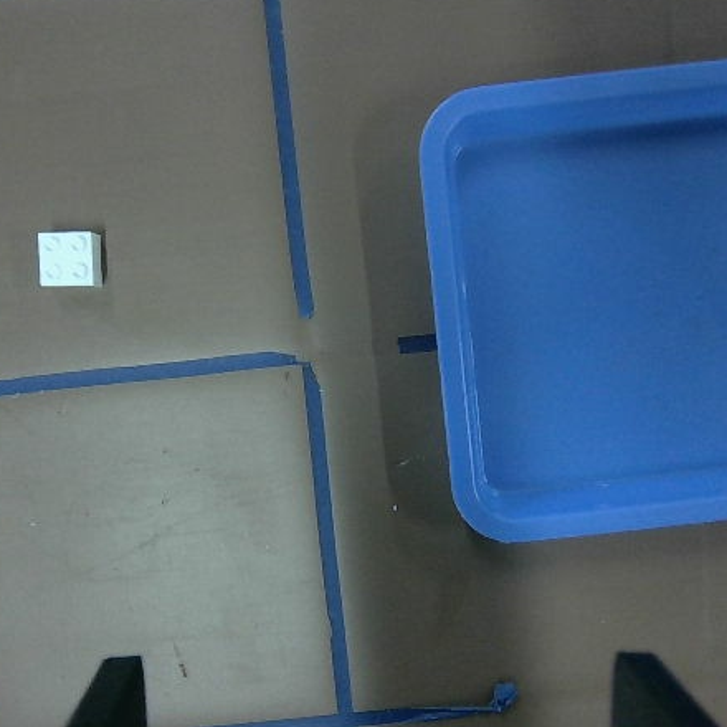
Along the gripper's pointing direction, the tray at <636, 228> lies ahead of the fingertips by 324 millimetres.
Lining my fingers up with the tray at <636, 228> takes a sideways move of 181 millimetres right.
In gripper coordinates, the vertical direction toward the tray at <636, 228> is up.
